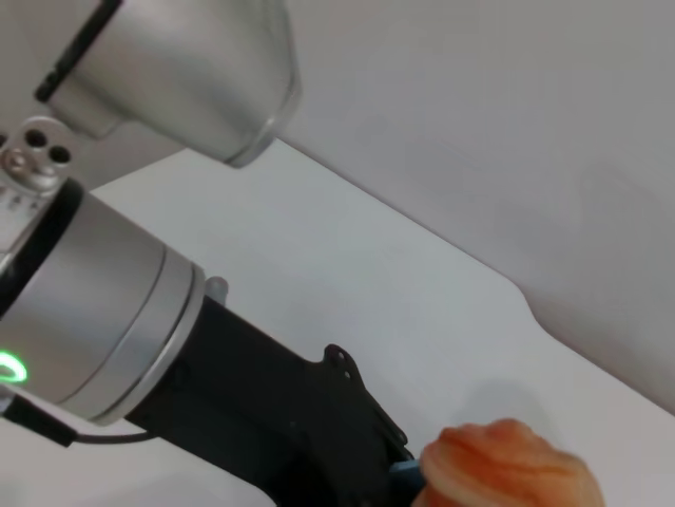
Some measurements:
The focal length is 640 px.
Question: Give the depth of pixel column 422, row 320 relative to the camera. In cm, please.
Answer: Pixel column 422, row 320 sits about 46.4cm away.

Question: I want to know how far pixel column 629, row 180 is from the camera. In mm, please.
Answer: Looks like 371mm.

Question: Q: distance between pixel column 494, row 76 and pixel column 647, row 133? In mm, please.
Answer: Somewhere around 103mm.

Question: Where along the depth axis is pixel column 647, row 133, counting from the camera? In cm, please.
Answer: Roughly 34.8cm from the viewpoint.

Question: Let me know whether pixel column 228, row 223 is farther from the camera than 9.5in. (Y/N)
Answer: Y

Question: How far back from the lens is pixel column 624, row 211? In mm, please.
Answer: About 384mm from the camera.

